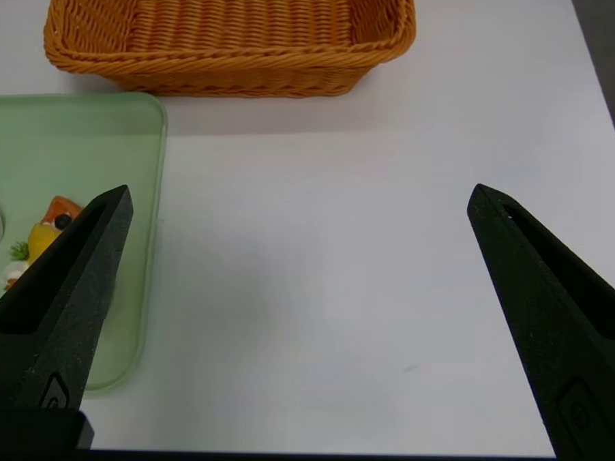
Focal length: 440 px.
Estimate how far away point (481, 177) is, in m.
0.383
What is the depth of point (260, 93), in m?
0.418
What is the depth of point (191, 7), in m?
0.471
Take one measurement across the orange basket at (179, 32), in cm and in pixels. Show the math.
Physical size ≈ 29.5 cm
Opposite edges: (44, 33), (414, 33)
Size in the image = 414 - 44 = 370 px
